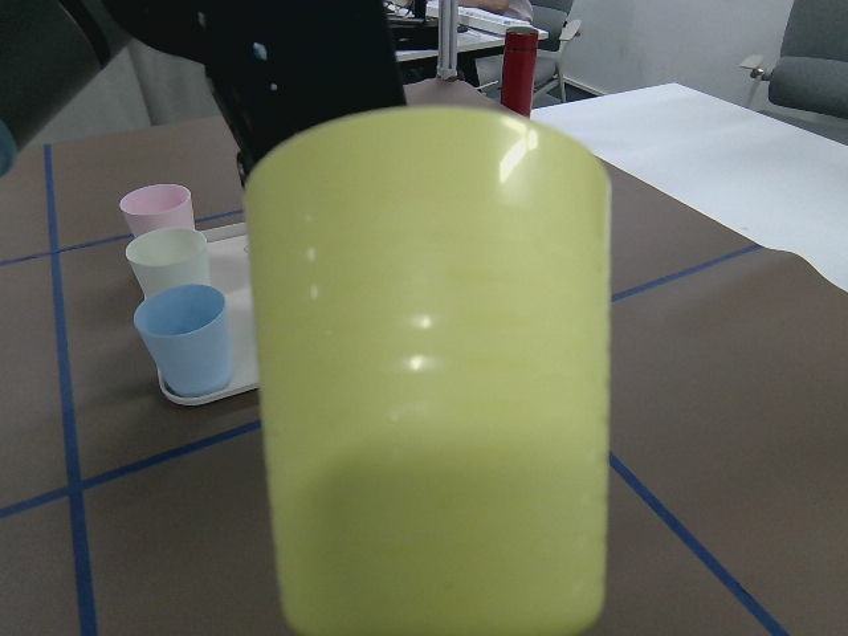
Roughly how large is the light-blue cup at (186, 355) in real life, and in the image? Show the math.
True size ≈ 10.1 cm
Opposite edges: (175, 286), (193, 395)
Size in the image = √((193 − 175)² + (395 − 286)²) = 110 px
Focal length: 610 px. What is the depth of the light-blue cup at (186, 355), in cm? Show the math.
Depth = focal length × true size / size in the image = 610 × 10.1 / 110 = 56.0 cm
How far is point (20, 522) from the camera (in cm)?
46.3
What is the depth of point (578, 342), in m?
0.12
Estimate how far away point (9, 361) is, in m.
0.61
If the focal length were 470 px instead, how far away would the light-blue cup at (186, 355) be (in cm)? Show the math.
Depth = focal length × true size / size in the image = 470 × 10.1 / 110 = 43.2 cm
